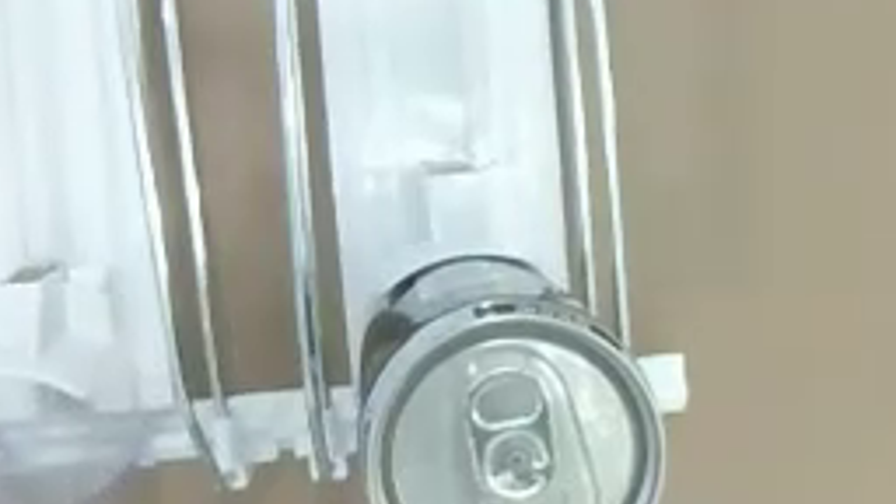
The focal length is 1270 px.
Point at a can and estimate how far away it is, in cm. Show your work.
Location: (512, 428)
Edge pixels: (362, 430), (659, 430)
Size in the image = 659 - 362 = 297 px
True size: about 5.3 cm
Depth = focal length * true size / size in the image = 1270 * 5.3 / 297 = 22.7 cm
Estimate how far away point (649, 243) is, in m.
0.37
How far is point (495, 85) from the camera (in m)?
0.35
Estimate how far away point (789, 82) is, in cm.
36.9
